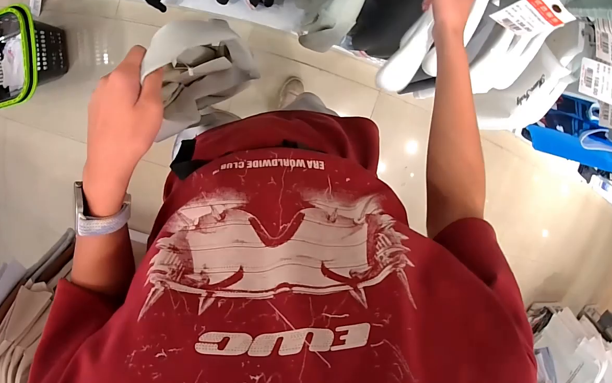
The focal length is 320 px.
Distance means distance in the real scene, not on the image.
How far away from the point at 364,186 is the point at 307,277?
135mm

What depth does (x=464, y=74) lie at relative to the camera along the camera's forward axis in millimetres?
357

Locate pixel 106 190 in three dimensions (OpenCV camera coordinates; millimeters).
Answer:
(-174, 2, 243)

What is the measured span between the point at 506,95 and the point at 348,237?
64.3 cm

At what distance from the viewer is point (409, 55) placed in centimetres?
43.5

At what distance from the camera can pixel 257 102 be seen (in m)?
1.33

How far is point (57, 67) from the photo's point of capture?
1.00 metres

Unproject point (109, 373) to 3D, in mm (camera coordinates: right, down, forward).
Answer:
(-123, 128, 160)

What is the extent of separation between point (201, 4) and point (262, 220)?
3.509 feet

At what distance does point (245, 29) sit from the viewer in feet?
3.74

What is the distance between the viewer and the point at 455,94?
1.194ft

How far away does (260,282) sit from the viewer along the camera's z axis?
0.23 m

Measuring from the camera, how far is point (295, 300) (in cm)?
21.7

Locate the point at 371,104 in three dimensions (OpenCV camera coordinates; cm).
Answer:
(31.2, -39.1, 142.6)

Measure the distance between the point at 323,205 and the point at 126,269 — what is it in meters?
0.23

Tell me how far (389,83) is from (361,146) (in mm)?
111

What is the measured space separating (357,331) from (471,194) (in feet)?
0.83

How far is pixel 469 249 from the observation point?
290 mm
